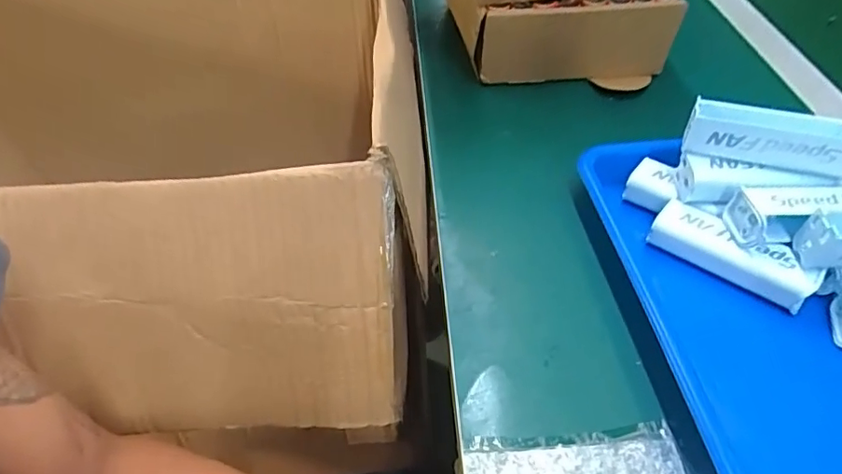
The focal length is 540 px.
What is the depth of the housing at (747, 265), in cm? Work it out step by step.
Opposite edges: (658, 215), (815, 292)
Physical size ≈ 11.8 cm
Size in the image = √((815 - 658)² + (292 - 215)²) = 175 px
Depth = focal length × physical size / size in the image = 540 × 11.8 / 175 = 36.4 cm
